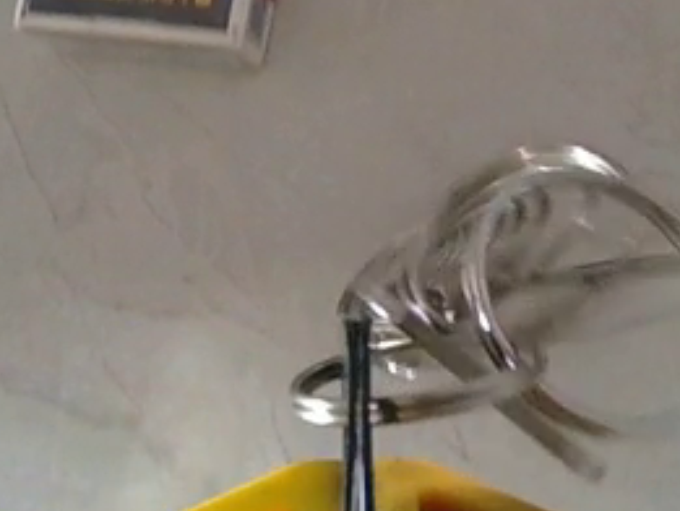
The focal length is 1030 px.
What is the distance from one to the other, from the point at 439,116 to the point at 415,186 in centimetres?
1.7

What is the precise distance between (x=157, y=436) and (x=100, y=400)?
0.017 metres

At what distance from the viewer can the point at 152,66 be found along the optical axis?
25.5 centimetres

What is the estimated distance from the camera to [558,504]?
22.5 centimetres

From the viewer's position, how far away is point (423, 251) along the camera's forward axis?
0.233m

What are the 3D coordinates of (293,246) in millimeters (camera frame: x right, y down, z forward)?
(-11, -3, 243)

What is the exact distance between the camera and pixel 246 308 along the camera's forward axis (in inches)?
9.64

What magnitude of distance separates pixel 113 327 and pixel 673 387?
0.130m

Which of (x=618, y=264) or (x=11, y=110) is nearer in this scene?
(x=618, y=264)

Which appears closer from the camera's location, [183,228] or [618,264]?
[618,264]

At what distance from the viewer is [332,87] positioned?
0.244 m

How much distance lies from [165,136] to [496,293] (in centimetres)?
9.0

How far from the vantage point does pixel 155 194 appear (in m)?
0.253

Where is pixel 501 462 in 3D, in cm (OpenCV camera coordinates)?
(3.5, 4.4, 22.9)

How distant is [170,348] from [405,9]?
9.8 cm

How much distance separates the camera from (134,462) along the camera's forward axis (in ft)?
0.815

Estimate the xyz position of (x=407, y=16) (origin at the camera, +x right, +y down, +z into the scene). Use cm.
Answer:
(1.6, -5.7, 24.1)

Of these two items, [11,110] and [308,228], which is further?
[11,110]

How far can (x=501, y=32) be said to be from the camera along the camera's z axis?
0.235 meters

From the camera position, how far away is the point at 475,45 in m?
0.236

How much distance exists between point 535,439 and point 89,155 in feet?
0.418
